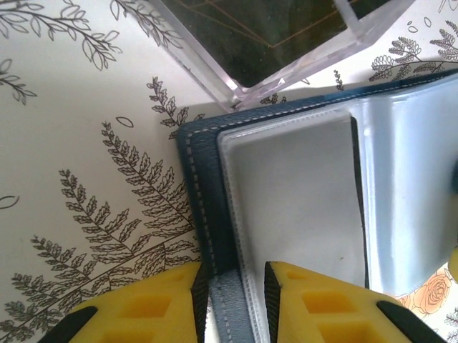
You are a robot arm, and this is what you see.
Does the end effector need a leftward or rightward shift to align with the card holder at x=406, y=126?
right

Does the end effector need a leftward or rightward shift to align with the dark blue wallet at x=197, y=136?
left

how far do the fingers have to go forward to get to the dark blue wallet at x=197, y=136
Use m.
approx. 0.015 m

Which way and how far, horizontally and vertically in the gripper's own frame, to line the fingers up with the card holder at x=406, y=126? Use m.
0.068 m right; 0.040 m up

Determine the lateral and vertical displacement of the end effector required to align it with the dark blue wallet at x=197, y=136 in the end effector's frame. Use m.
0.012 m left; 0.044 m up

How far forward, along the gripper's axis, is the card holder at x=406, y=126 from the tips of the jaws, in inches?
approx. 1.5 in

